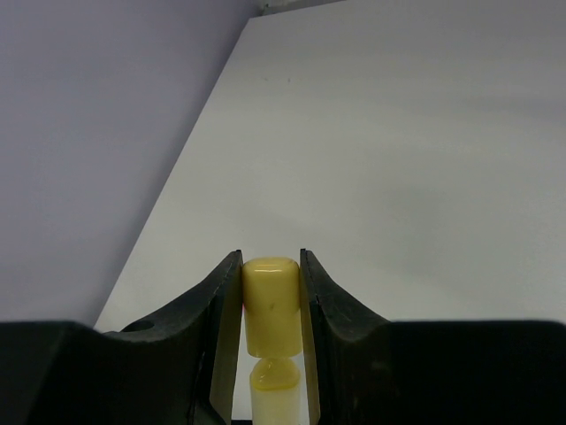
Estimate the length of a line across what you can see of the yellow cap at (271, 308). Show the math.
Real span ≈ 4.0 cm
Endpoints: (269, 257), (274, 356)
Span in the image = √((274 − 269)² + (356 − 257)²) = 99 px
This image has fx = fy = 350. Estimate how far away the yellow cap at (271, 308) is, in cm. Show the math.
Distance = focal length × real span ÷ span in the image = 350 × 4.0 ÷ 99 = 14.1 cm
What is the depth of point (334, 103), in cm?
43.6
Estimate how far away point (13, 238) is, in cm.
49.7
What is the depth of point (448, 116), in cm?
33.8
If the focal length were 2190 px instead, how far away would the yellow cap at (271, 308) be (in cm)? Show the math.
Distance = focal length × real span ÷ span in the image = 2190 × 4.0 ÷ 99 = 88.5 cm
